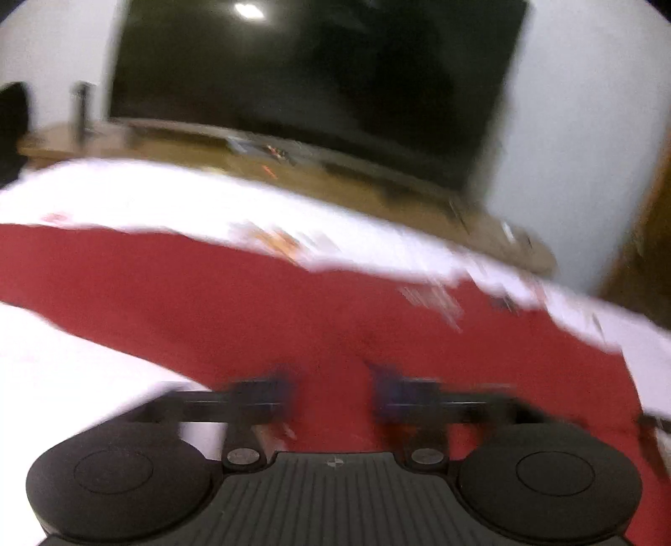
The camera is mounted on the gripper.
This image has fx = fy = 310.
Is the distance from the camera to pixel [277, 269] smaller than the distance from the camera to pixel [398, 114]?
yes
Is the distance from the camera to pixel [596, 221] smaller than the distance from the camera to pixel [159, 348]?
no
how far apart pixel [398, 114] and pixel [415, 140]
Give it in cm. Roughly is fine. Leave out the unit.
9
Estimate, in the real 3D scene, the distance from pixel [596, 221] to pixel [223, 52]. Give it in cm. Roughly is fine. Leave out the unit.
154
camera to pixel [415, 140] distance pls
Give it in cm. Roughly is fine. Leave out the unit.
75
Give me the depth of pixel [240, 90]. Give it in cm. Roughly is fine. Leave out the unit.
69
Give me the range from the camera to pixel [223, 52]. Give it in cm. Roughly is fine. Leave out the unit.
63
